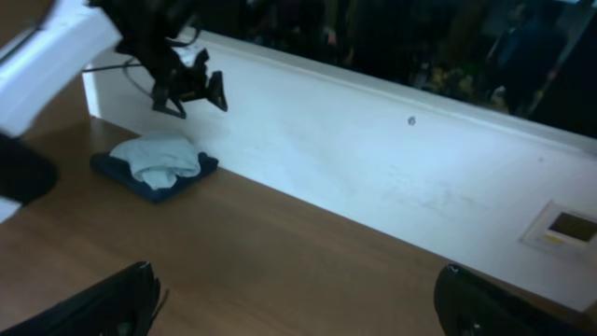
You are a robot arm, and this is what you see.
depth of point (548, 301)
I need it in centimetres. approx. 74.9 centimeters
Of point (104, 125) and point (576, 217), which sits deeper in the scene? point (104, 125)
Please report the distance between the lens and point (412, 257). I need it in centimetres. approx. 79.8 centimeters
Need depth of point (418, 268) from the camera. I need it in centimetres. approx. 76.5 centimeters
